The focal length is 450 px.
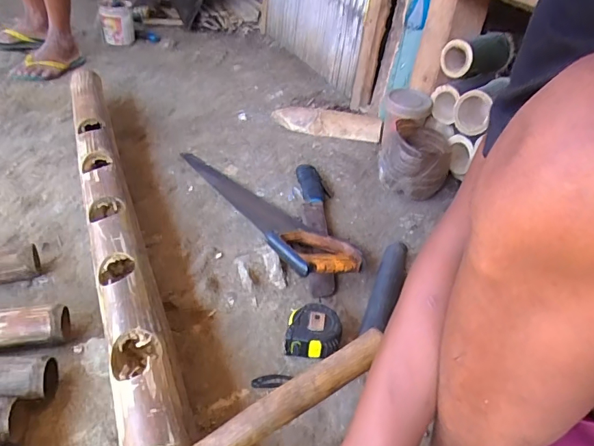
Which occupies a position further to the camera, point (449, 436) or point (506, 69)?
point (506, 69)

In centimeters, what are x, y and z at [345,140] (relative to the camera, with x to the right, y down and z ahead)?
(12.7, -21.6, 117.4)

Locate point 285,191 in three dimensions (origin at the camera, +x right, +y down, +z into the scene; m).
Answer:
(-0.025, -0.070, 1.010)

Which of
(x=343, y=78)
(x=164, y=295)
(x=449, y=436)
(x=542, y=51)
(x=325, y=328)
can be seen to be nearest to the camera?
(x=542, y=51)

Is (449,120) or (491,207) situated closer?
(491,207)

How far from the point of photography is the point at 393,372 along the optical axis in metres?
0.35

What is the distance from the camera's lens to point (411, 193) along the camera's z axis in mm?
982

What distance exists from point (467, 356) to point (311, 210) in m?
0.64

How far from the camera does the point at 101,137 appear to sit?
926mm

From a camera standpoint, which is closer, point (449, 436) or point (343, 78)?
point (449, 436)

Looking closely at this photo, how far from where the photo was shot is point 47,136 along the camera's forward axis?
1088 mm

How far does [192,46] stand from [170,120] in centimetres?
69.7

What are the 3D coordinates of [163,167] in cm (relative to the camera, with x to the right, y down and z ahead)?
(-30.7, -12.6, 102.6)

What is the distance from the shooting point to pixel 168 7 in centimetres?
208.0

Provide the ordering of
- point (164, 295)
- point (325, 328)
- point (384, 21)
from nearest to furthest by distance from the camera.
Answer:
1. point (325, 328)
2. point (164, 295)
3. point (384, 21)

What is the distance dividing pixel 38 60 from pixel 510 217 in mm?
1527

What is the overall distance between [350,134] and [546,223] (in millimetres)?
1027

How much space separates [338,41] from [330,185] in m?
0.64

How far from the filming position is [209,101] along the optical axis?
1.34m

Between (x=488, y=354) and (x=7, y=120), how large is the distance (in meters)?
1.28

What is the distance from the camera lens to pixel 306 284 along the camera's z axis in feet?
2.48

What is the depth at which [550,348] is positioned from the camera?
0.739 feet

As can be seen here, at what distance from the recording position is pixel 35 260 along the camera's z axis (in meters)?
0.70
